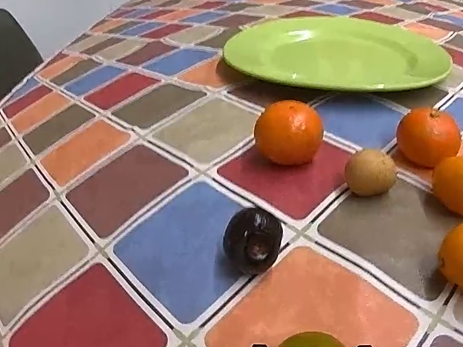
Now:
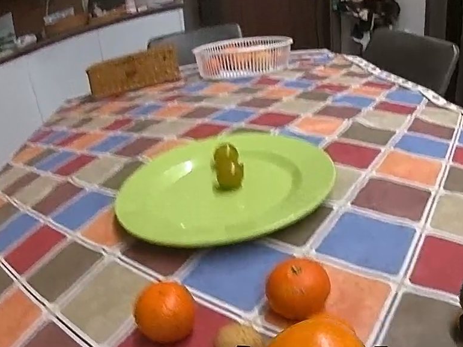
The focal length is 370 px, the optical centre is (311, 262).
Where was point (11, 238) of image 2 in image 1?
[94, 83]
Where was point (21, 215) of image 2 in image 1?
[105, 67]
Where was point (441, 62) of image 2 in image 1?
out of view
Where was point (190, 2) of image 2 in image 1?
out of view
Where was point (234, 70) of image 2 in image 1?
out of view
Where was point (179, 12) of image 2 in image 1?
out of view
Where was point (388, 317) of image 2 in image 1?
out of view
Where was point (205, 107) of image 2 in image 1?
out of view
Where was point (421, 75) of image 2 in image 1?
out of view
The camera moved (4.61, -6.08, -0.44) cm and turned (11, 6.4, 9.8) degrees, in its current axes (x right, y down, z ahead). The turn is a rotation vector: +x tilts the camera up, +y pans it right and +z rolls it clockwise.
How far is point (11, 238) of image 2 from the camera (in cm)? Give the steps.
In image 1: (94, 83)
Lens distortion: too large to triangulate
Depth by eye ≈ 32.2 cm
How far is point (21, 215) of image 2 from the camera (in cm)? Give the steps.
In image 1: (105, 67)
Lens distortion: too large to triangulate
Depth by eye ≈ 35.8 cm
